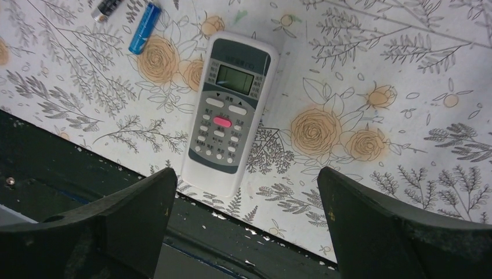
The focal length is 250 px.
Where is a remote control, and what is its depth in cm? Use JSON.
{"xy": [241, 60], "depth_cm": 18.4}
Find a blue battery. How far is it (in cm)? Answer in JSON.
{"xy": [144, 36], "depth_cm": 20.4}
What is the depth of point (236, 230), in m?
0.248
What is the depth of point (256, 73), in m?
0.185
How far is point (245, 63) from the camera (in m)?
0.184
